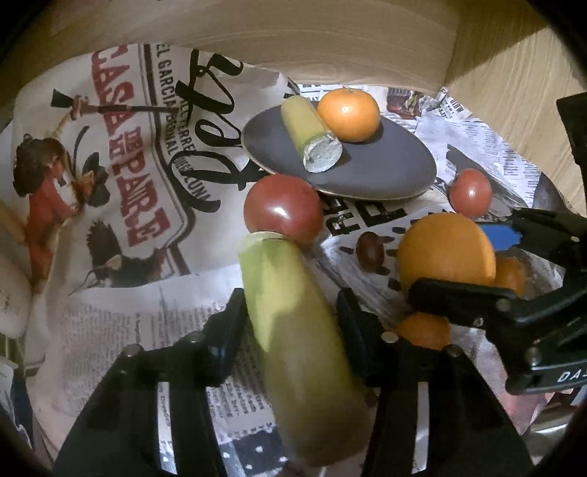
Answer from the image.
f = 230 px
Please report the distance between the lens and the small dark fruit seen at (369, 249). I need it in centimetres.
13.2 centimeters
Is it more than 9.2 centimeters from the camera to the red tomato seen at (283, 208)?
yes
In this picture, how far from the camera is point (316, 401), in centimetres?
6.3 centimeters
Could you figure out which of point (400, 73) and point (324, 401) is farther away?
point (400, 73)
For point (408, 96) and point (253, 280), whose distance to the camera is larger?
point (408, 96)
Find out if point (371, 374) is farther than 3.9 centimeters from the camera
yes
Looking at this photo, what's the depth of point (207, 211), in centimetres?
16.1 centimeters
